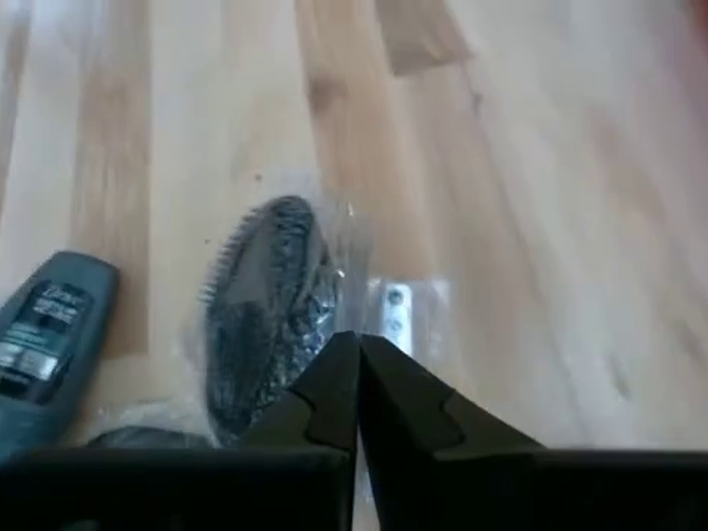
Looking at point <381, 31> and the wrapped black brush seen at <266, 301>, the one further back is point <381, 31>.
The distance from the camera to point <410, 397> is 2.9 inches.
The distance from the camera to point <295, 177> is 8.9 inches.
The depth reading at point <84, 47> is 11.3 inches.
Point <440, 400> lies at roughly 2.9 inches from the camera.
